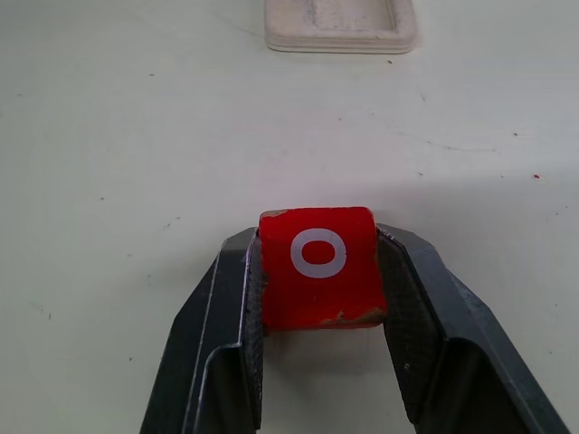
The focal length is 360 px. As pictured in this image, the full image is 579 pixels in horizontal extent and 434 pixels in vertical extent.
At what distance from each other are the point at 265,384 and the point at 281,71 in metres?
0.102

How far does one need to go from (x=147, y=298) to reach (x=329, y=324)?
48 mm

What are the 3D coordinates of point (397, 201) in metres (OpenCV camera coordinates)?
(0.035, -0.005, 0.110)

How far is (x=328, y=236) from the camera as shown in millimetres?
95

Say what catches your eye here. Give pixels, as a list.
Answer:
- table (137, 136)

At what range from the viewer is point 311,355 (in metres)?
0.091

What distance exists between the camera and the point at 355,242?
93 millimetres

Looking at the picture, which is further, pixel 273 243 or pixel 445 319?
pixel 273 243

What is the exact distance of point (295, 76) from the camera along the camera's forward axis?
0.127 metres

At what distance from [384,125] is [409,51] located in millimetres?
36

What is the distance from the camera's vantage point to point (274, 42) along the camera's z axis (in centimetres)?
13.3

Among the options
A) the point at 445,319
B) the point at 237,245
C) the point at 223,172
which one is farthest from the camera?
the point at 223,172

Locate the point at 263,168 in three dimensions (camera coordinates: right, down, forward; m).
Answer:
(-0.007, -0.015, 0.113)

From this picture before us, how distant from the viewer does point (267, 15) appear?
0.139 metres

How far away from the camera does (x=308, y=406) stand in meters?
0.082

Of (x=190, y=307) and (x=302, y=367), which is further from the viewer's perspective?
(x=302, y=367)

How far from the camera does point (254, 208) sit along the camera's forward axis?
0.108 m

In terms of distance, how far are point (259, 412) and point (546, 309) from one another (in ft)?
0.270
